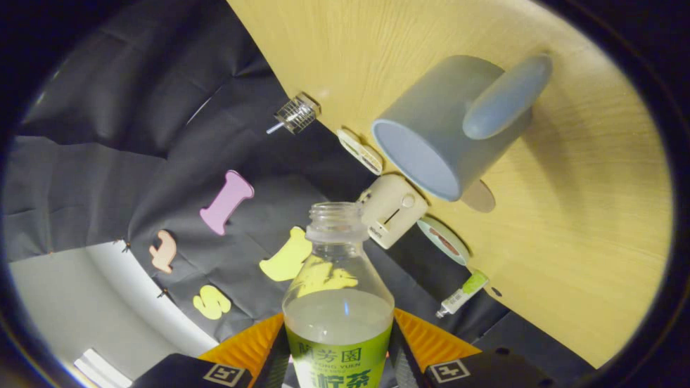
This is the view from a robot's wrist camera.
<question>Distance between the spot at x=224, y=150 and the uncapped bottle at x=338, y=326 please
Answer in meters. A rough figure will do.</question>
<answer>Around 0.95 meters.</answer>
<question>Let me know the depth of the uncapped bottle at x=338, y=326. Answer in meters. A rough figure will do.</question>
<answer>The depth is 0.09 meters.</answer>
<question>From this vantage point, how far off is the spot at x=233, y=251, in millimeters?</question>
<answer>Maybe 882 millimeters.</answer>
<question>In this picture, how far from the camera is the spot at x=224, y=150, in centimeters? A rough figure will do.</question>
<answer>I'd estimate 84 centimeters.</answer>
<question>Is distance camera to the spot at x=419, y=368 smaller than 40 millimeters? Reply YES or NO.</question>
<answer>NO</answer>
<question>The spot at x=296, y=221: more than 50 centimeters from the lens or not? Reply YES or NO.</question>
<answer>YES</answer>
